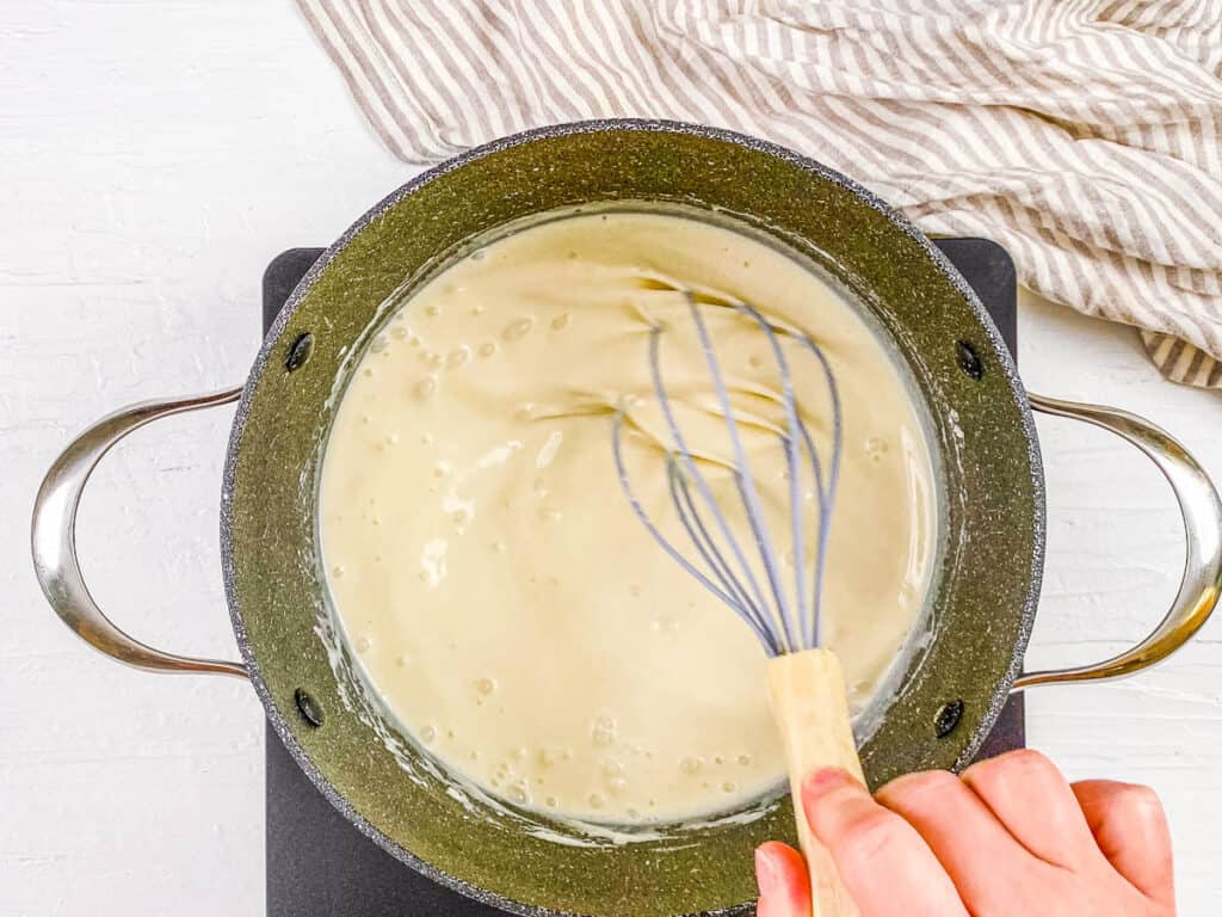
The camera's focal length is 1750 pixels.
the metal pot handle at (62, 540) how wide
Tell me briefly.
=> About 7.6 cm, judging by the image.
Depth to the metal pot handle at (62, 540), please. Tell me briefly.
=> Depth: 56.9 cm.
